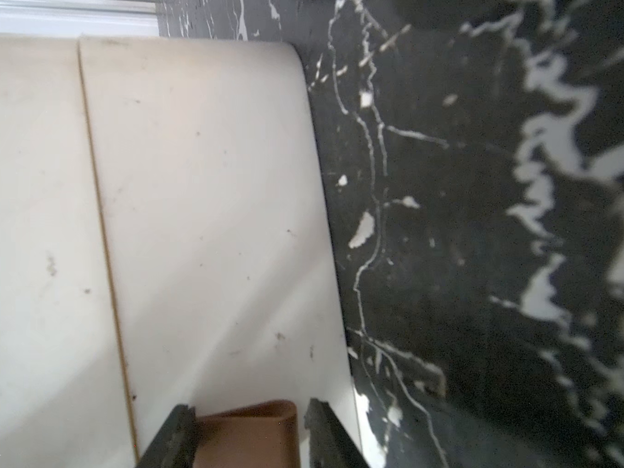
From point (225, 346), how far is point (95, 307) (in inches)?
1.53

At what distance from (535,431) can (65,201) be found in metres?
0.116

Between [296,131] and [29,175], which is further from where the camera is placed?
[296,131]

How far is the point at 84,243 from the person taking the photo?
75 mm

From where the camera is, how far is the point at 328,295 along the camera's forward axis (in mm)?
112

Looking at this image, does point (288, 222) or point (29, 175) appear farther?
point (288, 222)

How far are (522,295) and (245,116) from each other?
85 millimetres

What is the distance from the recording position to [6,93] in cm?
7.0

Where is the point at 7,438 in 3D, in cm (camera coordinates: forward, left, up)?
(6.3, 7.6, -4.8)

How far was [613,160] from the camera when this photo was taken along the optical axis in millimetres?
52

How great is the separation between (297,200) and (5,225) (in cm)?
8.5

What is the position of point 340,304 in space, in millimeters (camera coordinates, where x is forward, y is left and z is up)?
(114, -9, -24)

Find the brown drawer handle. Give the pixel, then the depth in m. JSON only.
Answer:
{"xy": [248, 445], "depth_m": 0.084}

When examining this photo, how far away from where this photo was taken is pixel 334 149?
0.107 meters

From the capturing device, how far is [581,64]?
54mm

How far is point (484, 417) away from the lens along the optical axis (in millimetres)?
73

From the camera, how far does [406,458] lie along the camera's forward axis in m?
0.096
